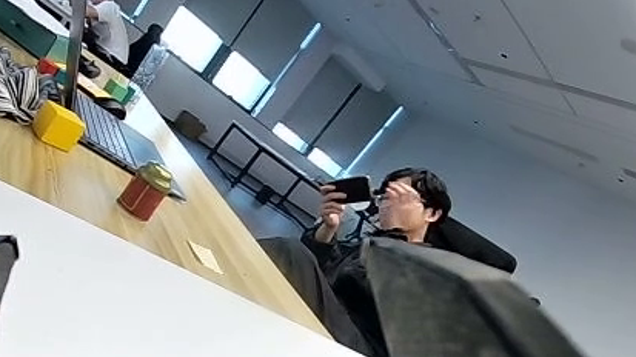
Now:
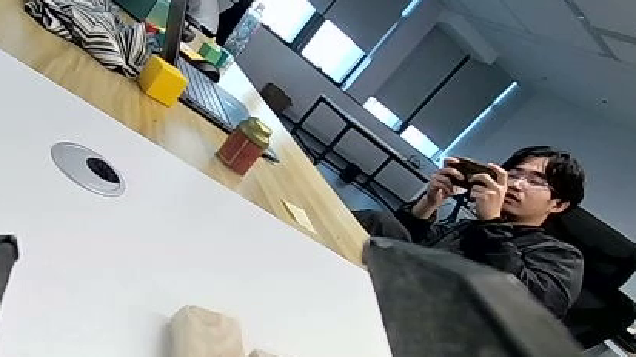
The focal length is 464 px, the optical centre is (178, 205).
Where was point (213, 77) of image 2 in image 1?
[118, 114]
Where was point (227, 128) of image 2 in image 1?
[131, 169]
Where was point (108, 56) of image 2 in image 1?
out of view
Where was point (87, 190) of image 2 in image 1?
out of view
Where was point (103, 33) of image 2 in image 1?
out of view
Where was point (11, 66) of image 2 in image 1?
out of view
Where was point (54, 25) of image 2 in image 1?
out of view
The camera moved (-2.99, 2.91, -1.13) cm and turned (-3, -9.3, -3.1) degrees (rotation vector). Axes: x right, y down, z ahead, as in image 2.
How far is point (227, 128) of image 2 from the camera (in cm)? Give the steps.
Match in image 1: (131, 169)
Lens distortion: small
Without the rotation = (131, 169) rotated by (3, 9.3, 3.1) degrees = (209, 144)
Shift in x = 209 − 227 = -18 px
Pixels from centre = 209 − 178 = 31 px
Depth = (focal length × move right − pixels from centre × move ahead) / shift = (464 × (-2.99) − 31 × (-1.13)) / (-18) = (-1387.36 − (-35.03)) / (-18) = -1352.33 / (-18) = 75.1 cm
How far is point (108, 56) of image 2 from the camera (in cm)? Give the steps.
Match in image 1: out of view, so can't triangulate
Estimated depth ≈ 63.1 cm
